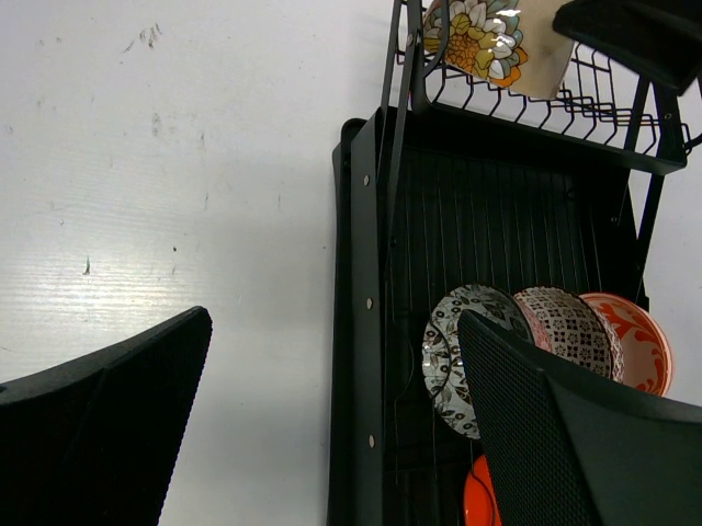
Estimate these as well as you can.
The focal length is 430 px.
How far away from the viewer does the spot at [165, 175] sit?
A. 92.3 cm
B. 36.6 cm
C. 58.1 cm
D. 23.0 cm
B.
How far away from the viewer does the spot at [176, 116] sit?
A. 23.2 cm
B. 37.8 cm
B.
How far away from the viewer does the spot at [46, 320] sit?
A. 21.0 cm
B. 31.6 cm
B.
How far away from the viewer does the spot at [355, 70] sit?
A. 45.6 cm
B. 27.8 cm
A.
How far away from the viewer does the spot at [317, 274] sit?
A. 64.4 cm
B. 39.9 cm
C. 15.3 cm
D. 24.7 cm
B.
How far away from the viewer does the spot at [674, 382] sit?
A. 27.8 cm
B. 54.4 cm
B.
